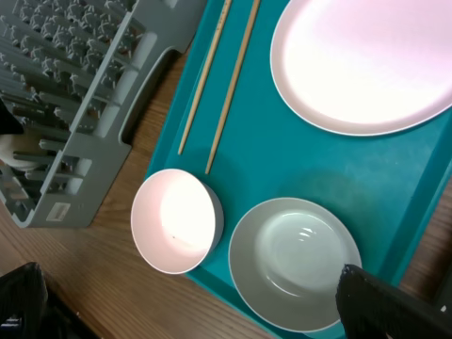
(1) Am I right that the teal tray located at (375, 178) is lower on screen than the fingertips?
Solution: No.
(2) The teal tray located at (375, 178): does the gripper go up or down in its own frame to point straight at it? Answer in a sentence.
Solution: In the tool frame, pointing straight at the teal tray located at (375, 178) requires the gripper to move down.
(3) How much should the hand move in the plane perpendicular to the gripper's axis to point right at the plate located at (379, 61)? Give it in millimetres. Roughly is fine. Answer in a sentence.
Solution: In the plane at right angles to the fingers, the tool must move to align with the plate located at (379, 61) by 185 millimetres to the right and 43 millimetres up.
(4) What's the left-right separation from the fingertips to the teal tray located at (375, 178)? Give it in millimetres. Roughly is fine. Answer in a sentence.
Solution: The TCP must translate sideways to align with the teal tray located at (375, 178), by 177 millimetres to the right.
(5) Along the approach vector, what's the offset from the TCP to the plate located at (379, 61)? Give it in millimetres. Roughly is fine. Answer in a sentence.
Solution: The along-axis distance from the fingertips to the plate located at (379, 61) works out to 244 millimetres.
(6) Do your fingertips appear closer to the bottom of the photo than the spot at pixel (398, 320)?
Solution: No.
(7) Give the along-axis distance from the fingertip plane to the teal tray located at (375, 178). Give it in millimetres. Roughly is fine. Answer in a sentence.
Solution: Ignoring sideways offset, the teal tray located at (375, 178) is ahead of the fingertips along the approach axis by 190 millimetres.
